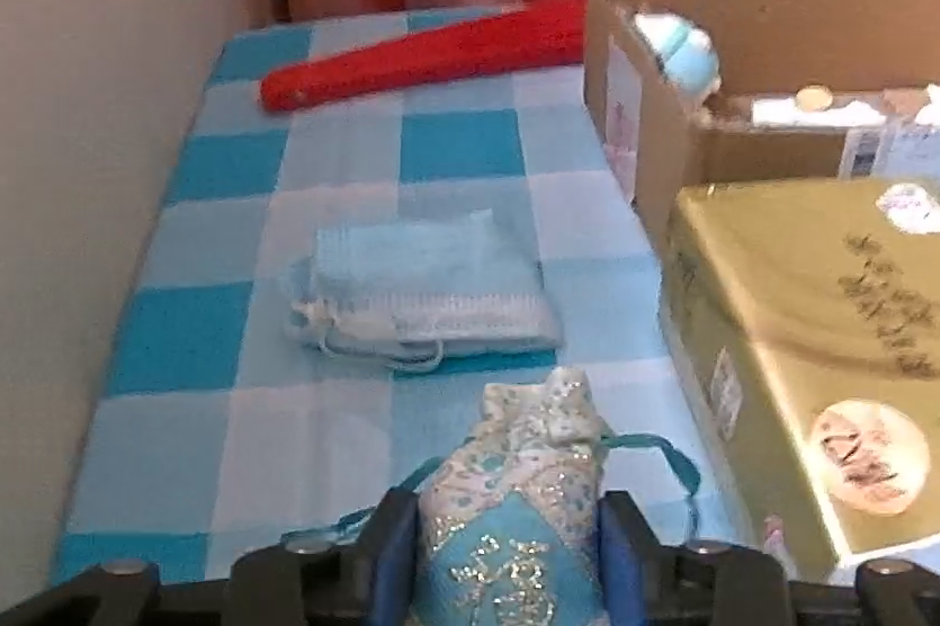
(1) Right or left: which direction should I push the cardboard box located at [879, 395] to widen its gap from the photo's centre line?
Solution: right
(2) With the camera turning rightward, would whatever is at the centre of the current view leave the shot later or earlier than the cardboard box located at [879, 395]?
Solution: earlier
